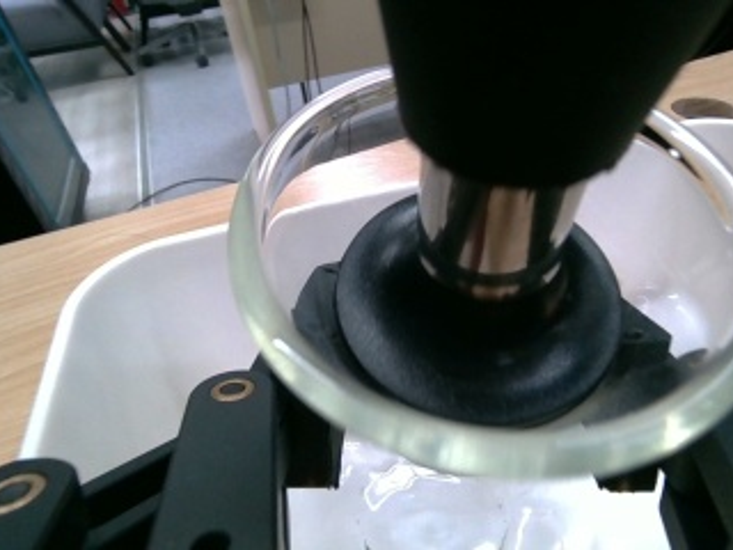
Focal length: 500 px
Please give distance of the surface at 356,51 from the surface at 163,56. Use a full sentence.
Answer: The 3D distance between the surface at 356,51 and the surface at 163,56 comes to 1926 mm.
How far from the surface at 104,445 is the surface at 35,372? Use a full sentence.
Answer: The distance from the surface at 35,372 to the surface at 104,445 is 154 mm.
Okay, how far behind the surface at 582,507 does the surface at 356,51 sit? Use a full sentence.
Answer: Relative to the camera, the surface at 356,51 is deeper than the surface at 582,507 by 1377 mm.
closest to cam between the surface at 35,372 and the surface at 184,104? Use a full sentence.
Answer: Of the surface at 35,372 and the surface at 184,104, the camera is closer to the surface at 35,372.
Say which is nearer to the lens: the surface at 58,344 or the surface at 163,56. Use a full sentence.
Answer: Looking at the surface at 58,344 and the surface at 163,56, what sits nearer the lens is the surface at 58,344.
